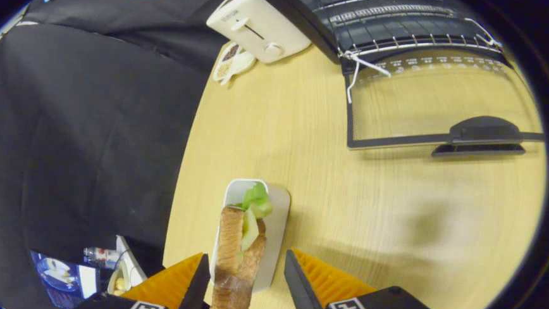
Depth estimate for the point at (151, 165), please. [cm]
Close to 82.1 centimeters.
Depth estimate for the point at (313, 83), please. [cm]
Close to 29.3 centimeters.
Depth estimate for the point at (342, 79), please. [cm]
Close to 26.2 centimeters.
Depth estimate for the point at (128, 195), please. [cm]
Close to 77.7 centimeters.
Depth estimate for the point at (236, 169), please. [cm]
Close to 34.7 centimeters.
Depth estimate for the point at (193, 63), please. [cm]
Close to 77.6 centimeters.
